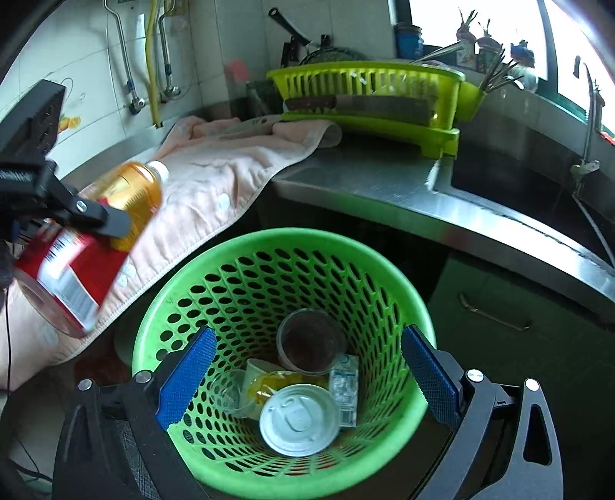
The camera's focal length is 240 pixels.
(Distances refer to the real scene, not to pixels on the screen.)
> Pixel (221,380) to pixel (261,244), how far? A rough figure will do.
200 millimeters
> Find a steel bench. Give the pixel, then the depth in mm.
(358,181), 305 millimeters
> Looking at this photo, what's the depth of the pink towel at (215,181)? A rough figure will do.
333 millimeters
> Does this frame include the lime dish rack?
yes
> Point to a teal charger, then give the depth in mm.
not visible
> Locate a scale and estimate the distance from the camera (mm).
no scale in this image
